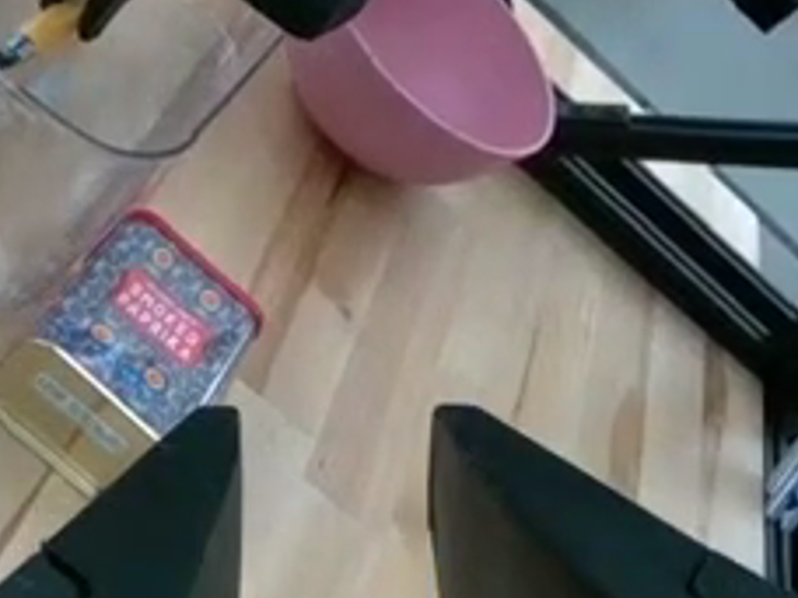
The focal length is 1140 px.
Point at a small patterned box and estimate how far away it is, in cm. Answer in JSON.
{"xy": [134, 351], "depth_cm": 37.4}
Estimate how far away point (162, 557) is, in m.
0.073
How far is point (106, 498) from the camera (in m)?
0.084
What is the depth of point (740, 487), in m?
0.640
